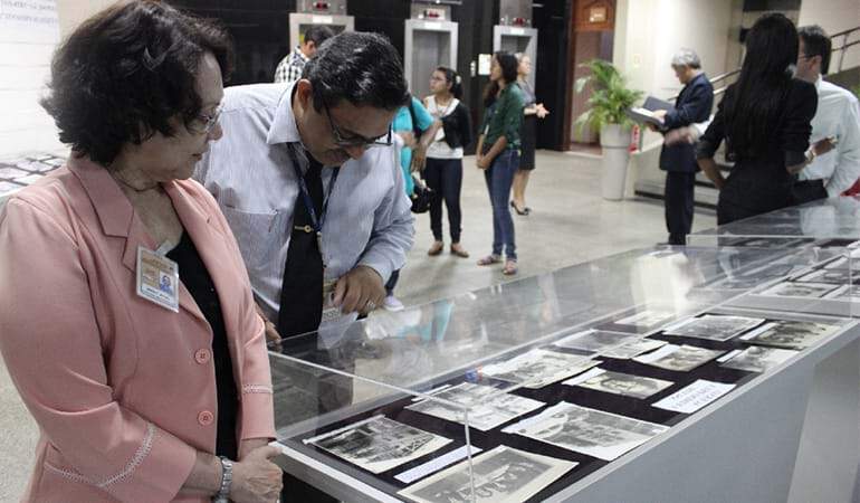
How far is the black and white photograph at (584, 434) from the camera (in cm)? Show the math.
Edges: (501, 430), (667, 427)
Actual size ≈ 33.9 cm
Size in pixels = √((667 − 501)² + (430 − 427)²) = 166 px
Focal length ≈ 770 px
Depth = focal length × actual size / size in pixels = 770 × 33.9 / 166 = 157.2 cm
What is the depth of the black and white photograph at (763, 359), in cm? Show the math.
Edges: (718, 360), (798, 352)
Actual size ≈ 21.2 cm
Size in pixels = √((798 − 718)² + (360 − 352)²) = 80 px
Depth = focal length × actual size / size in pixels = 770 × 21.2 / 80 = 204.1 cm
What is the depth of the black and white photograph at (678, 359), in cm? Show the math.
Edges: (632, 358), (723, 352)
Actual size ≈ 24.2 cm
Size in pixels = √((723 − 632)² + (358 − 352)²) = 91 px
Depth = focal length × actual size / size in pixels = 770 × 24.2 / 91 = 204.8 cm
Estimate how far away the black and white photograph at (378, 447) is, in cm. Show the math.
Edges: (304, 442), (452, 441)
Actual size ≈ 29.0 cm
Size in pixels = √((452 − 304)² + (442 − 441)²) = 148 px
Depth = focal length × actual size / size in pixels = 770 × 29.0 / 148 = 150.9 cm
